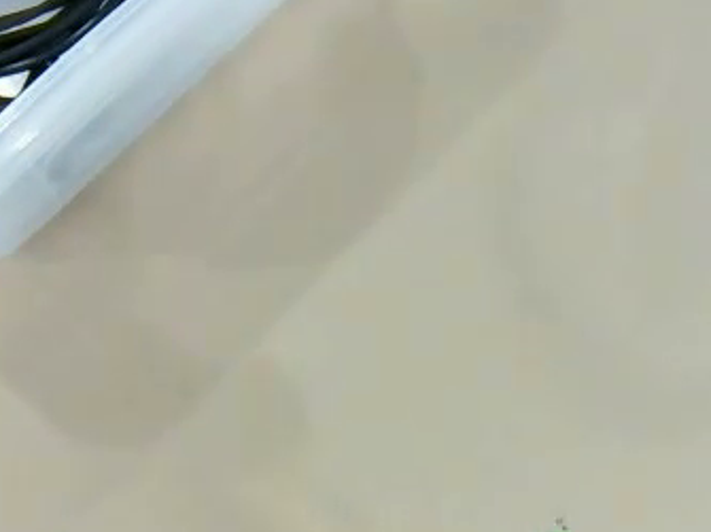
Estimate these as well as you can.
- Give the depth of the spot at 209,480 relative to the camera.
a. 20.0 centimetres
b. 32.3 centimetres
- b. 32.3 centimetres
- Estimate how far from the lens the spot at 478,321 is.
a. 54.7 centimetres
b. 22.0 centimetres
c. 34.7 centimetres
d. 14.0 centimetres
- c. 34.7 centimetres
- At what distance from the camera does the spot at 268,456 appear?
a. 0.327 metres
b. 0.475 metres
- a. 0.327 metres
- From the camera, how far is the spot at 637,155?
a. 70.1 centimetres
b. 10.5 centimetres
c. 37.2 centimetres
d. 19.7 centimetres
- c. 37.2 centimetres
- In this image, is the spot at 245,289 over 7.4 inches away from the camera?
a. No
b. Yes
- b. Yes
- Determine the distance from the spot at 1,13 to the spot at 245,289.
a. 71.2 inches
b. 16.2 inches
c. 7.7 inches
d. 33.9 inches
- c. 7.7 inches
